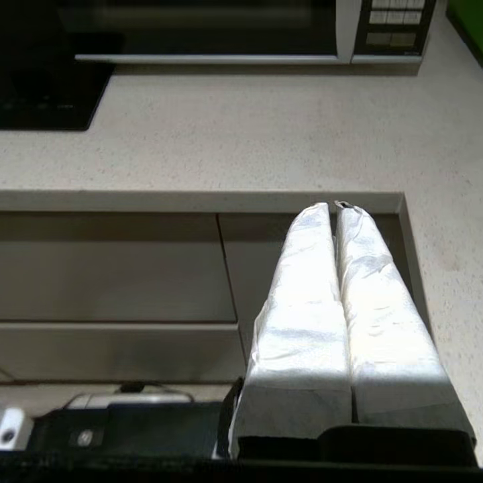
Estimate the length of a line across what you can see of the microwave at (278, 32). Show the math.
Real size ≈ 47.0 cm
Endpoints: (66, 32), (427, 32)
Apparent size = 427 - 66 = 361 px
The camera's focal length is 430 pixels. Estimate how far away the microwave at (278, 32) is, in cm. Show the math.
Depth = focal length * real size / apparent size = 430 * 47.0 / 361 = 56.0 cm
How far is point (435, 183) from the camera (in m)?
0.504
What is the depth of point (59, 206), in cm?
50.9
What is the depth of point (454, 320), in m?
0.406
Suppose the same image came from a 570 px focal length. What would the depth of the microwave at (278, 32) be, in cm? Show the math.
Depth = focal length * real size / apparent size = 570 * 47.0 / 361 = 74.2 cm
